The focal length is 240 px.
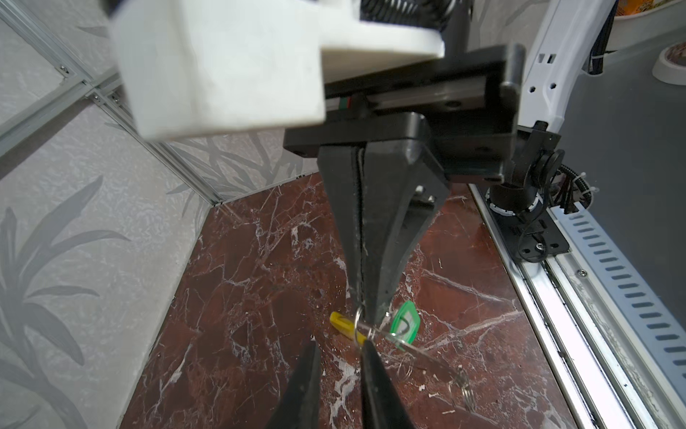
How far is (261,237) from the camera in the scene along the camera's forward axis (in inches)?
23.76

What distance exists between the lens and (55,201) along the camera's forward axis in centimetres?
47.1

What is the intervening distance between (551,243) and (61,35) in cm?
96.8

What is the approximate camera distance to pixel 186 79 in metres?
0.035

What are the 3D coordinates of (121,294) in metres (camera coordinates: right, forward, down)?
(-0.491, 0.535, 0.166)

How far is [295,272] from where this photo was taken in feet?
1.649

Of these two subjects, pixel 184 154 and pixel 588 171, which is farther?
pixel 184 154

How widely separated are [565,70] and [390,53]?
0.319 meters

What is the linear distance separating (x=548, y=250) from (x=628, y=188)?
15.6 centimetres

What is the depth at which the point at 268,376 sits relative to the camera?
40.0 cm

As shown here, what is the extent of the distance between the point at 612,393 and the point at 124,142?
0.971 metres

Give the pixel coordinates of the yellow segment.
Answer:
(342,323)

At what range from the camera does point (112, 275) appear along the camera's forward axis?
0.528 metres

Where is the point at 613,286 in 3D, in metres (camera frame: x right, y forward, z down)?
(0.332, 0.304, 0.083)

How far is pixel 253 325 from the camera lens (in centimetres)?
46.7

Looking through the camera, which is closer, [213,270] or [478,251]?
[478,251]

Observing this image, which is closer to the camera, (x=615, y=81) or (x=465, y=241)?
(x=465, y=241)

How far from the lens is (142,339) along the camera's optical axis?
545 millimetres
